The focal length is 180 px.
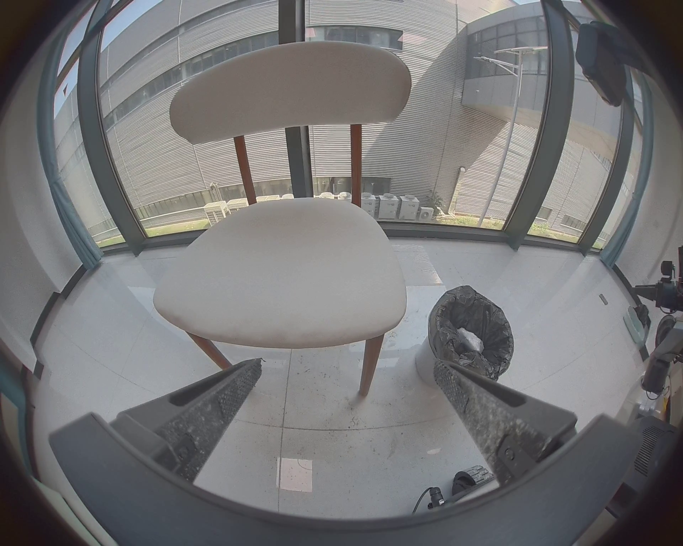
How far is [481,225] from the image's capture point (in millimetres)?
1004

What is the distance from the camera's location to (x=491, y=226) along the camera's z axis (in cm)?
100.4
